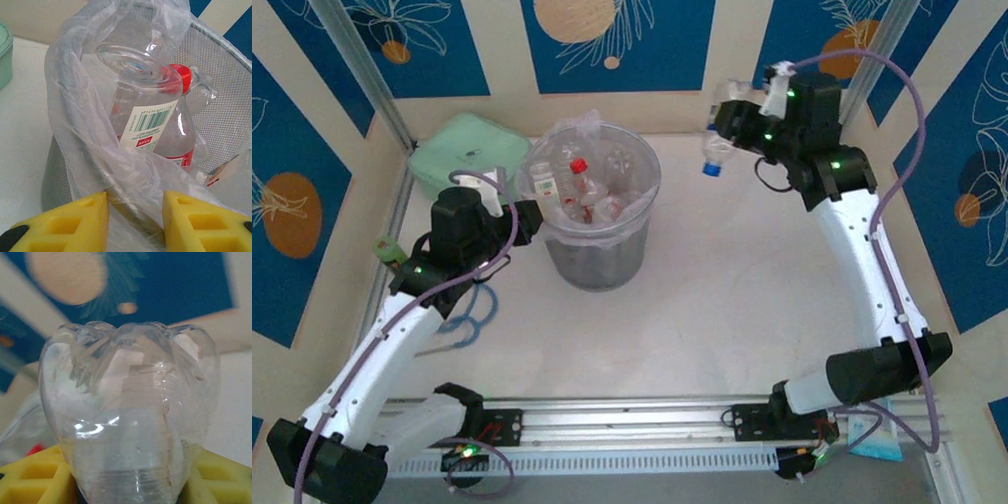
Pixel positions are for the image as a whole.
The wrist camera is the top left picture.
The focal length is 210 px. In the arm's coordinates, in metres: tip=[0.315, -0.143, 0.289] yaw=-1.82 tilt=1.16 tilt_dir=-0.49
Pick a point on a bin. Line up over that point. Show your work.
Bin: pixel (237, 105)
Going straight down, the gripper lands at: (135, 202)
Offset right in the image ≈ 0.155 m
Offset up in the image ≈ 0.144 m
Image right, in the arm's axes = (cos(yaw), sin(yaw)) = (cos(-1.82), sin(-1.82)) = (-0.247, -0.969)
Image up, in the arm's axes = (-sin(yaw), cos(yaw)) = (0.969, -0.247)
Move = offset right × image right + offset up × image up = 0.155 × (-0.247, -0.969) + 0.144 × (0.969, -0.247) = (0.101, -0.186) m
Goal = tip + move = (0.315, -0.143) + (0.101, -0.186) = (0.416, -0.329) m
Length of the move = √(0.101² + (-0.186)²) = 0.212 m
Lined up before moving (within 0.02 m)? 0.212 ≥ 0.02, so no
